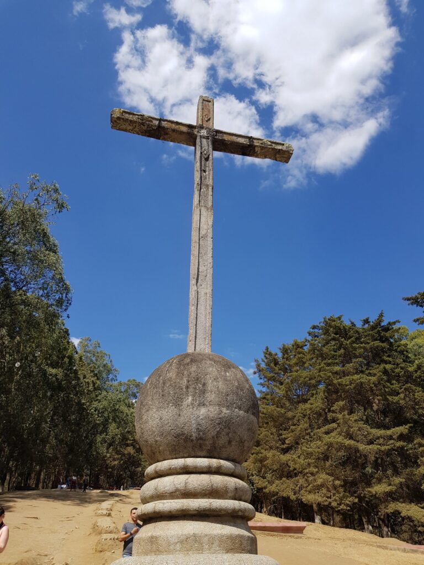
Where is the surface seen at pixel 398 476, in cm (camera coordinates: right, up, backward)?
(799, -830, -1891)

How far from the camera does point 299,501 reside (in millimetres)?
22844

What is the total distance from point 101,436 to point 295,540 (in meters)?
25.7

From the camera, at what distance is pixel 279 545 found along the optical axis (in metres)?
12.1

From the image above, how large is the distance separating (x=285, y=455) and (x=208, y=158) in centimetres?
1876

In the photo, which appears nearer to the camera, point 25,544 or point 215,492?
point 215,492

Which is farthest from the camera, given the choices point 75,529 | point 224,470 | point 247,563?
point 75,529

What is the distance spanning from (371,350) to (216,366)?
67.9 ft

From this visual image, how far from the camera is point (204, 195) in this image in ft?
19.1

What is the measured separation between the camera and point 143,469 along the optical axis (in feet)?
144

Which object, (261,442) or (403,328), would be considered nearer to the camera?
(261,442)

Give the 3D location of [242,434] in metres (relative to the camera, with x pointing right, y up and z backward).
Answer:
(0.26, -1.33, -3.88)

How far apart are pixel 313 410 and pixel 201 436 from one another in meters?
19.2

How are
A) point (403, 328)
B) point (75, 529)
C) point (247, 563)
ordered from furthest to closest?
point (403, 328) > point (75, 529) > point (247, 563)

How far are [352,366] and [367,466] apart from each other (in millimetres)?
4692

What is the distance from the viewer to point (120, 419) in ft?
121

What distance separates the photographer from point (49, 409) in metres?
24.7

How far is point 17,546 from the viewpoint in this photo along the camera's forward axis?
924 cm

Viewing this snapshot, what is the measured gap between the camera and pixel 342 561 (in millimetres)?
10914

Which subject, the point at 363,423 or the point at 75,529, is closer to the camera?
the point at 75,529

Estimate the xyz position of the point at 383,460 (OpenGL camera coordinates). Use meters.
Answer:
(7.75, -8.05, -20.00)

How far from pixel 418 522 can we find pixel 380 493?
7.65 feet

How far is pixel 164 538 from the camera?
3.38m
